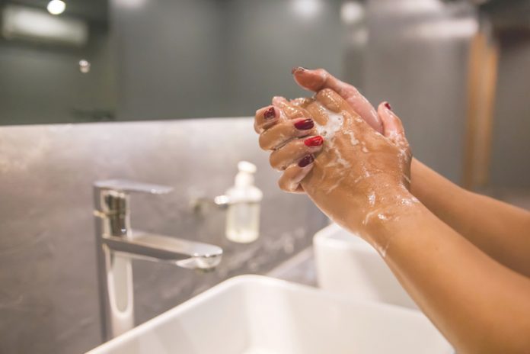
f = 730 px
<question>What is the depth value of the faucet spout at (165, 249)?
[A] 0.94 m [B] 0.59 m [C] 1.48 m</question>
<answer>[A] 0.94 m</answer>
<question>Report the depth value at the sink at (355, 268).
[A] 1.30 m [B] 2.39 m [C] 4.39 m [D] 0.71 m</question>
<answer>[A] 1.30 m</answer>
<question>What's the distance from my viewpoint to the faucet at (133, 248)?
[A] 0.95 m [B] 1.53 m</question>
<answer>[A] 0.95 m</answer>
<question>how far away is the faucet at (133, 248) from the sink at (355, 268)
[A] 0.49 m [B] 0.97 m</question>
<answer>[A] 0.49 m</answer>
